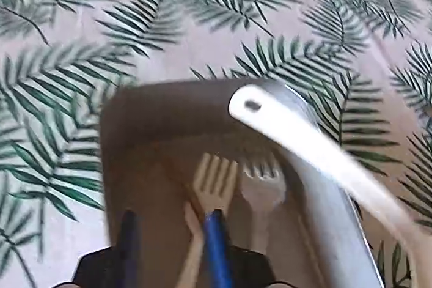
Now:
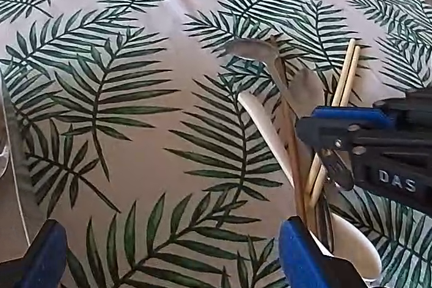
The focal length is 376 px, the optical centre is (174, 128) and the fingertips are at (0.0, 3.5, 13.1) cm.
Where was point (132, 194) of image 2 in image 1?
[381, 233]
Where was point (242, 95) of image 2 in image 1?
out of view
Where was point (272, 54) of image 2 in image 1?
out of view
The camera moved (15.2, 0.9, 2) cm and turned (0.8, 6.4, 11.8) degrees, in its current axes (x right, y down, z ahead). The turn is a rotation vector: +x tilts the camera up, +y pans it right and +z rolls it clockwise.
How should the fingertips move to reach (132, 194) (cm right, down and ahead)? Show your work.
In image 1: (381, 233)
Lens distortion: too large to triangulate
Depth ≈ 21.8 cm
Right of the camera = (x - centre x) × depth / focal length = (132 - 174) × 21.8 / 376 = -2.4 cm
Down from the camera = (y - centre y) × depth / focal length = (194 - 128) × 21.8 / 376 = 3.8 cm
Offset = (right, down, depth) - fingertips = (-2.4, 3.8, 21.8) - (0.0, 3.5, 13.1) = (-2.4, 0.3, 8.7) cm
Would closing now pinch that exact spot? no
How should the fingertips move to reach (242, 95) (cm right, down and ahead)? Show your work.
In image 1: out of view, so can't triangulate
Depth ≈ 26.2 cm
Right of the camera = (x - centre x) × depth / focal length = (242 - 174) × 26.2 / 376 = 4.7 cm
Down from the camera = (y - centre y) × depth / focal length = (95 - 128) × 26.2 / 376 = -2.3 cm
Offset = (right, down, depth) - fingertips = (4.7, -2.3, 26.2) - (0.0, 3.5, 13.1) = (4.7, -5.8, 13.1) cm
Would closing now pinch that exact spot? no
